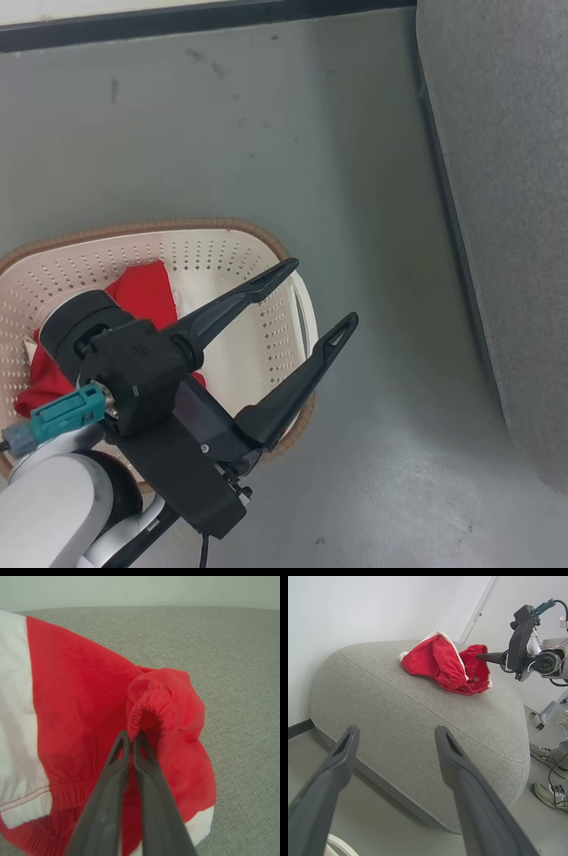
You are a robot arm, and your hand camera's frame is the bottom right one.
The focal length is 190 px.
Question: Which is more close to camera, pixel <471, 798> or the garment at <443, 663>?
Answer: Pixel <471, 798>, I think.

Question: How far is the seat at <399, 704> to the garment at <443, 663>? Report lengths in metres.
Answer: It comes to 0.125 m.

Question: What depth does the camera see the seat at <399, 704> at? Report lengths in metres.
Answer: That's 0.401 m.

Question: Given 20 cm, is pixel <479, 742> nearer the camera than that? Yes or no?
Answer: no

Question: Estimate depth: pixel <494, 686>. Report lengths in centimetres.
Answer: About 61.8 cm.

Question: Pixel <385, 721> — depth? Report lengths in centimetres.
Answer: Around 40.8 cm.

